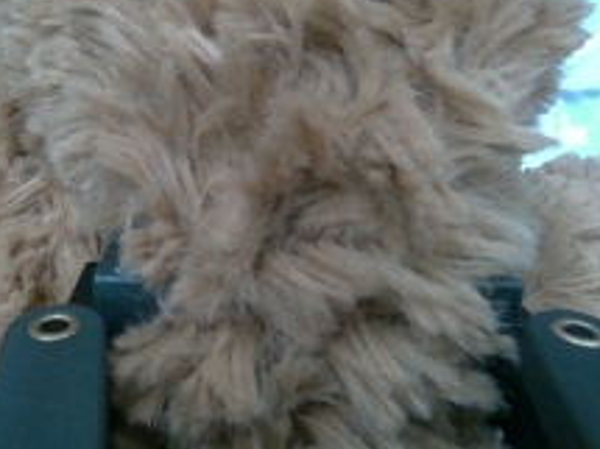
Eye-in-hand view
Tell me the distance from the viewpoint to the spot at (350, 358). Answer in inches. 3 in
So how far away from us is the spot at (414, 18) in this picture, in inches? 3 in
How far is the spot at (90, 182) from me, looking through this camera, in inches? 3 in
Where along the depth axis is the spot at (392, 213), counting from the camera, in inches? 3 in
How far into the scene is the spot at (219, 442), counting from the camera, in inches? 3 in
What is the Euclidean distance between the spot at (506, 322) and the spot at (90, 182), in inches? 2 in
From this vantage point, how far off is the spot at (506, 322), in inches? 3 in
